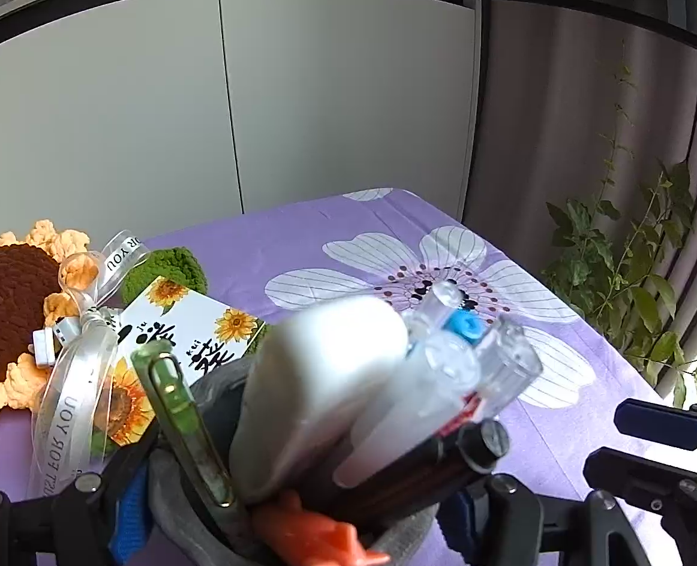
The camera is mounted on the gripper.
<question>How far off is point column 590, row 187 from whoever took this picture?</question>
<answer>About 59.3 cm.</answer>
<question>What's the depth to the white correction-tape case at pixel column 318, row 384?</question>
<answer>About 4.9 cm.</answer>
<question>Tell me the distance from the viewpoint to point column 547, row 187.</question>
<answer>About 69.0 cm.</answer>
